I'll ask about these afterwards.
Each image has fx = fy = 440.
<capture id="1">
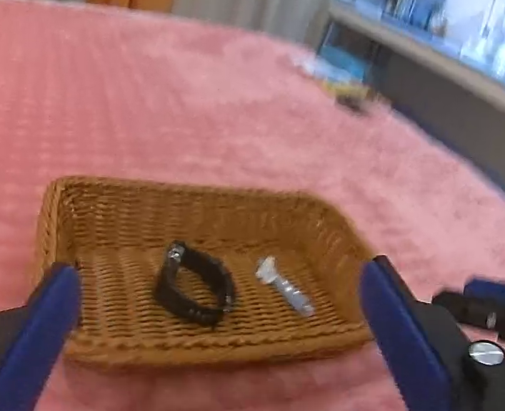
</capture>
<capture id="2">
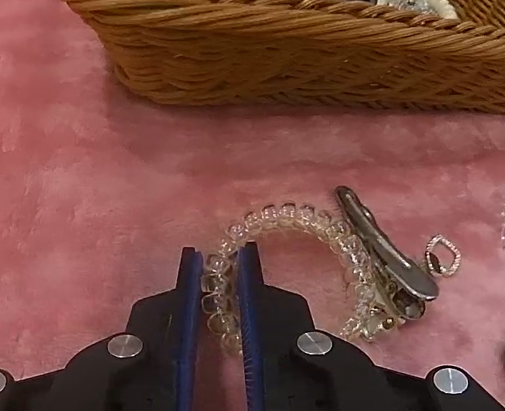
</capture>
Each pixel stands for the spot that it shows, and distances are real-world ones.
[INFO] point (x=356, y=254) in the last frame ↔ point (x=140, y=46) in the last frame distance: 10.1 cm
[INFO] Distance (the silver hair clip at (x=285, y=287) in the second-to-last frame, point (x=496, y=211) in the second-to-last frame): 58.5 cm
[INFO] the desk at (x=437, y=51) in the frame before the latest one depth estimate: 158.2 cm
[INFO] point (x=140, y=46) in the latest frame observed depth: 14.0 cm
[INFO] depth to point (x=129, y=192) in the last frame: 14.6 cm
